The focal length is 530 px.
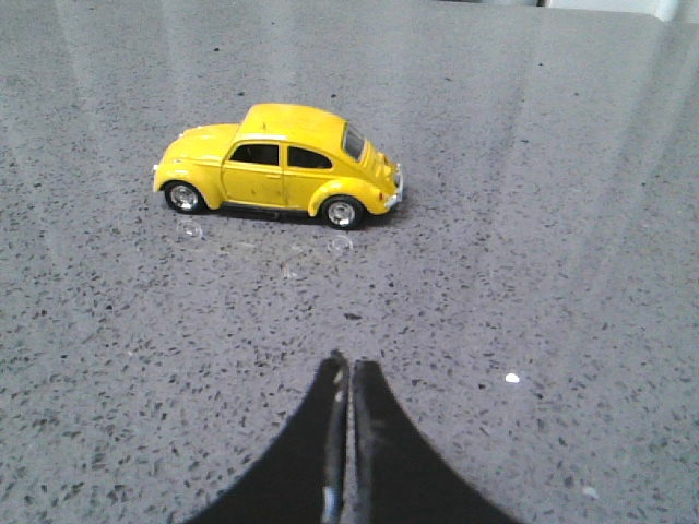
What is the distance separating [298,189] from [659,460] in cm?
15.7

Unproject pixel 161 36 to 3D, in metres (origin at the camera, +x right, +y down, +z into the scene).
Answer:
(-0.155, -0.173, 0.434)

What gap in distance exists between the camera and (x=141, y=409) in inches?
6.22

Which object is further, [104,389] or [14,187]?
[14,187]

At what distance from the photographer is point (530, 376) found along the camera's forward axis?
0.572 feet

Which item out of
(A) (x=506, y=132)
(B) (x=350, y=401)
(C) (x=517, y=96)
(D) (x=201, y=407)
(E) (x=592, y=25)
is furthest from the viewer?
(E) (x=592, y=25)

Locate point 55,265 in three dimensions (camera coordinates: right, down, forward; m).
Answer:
(-0.115, 0.006, 0.207)

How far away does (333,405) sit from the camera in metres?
0.091

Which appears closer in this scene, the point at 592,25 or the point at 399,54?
the point at 399,54

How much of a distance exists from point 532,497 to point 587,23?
514 mm

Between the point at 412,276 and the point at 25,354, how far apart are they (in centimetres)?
13.6

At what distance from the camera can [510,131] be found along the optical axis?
0.322 metres

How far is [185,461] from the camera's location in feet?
0.478

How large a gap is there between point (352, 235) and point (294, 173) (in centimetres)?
3.6

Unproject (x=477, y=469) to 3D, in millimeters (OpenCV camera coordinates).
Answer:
(34, 60, 147)

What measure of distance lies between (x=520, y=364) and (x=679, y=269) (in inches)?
3.79

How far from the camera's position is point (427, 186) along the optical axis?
26.7cm

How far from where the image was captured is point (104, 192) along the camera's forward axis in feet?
0.819

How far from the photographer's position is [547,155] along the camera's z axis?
30.0 centimetres

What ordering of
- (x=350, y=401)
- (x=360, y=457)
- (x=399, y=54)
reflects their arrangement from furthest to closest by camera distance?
(x=399, y=54) → (x=350, y=401) → (x=360, y=457)

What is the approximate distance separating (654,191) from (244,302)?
0.698 feet

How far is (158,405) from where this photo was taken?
0.522ft

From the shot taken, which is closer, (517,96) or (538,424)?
(538,424)
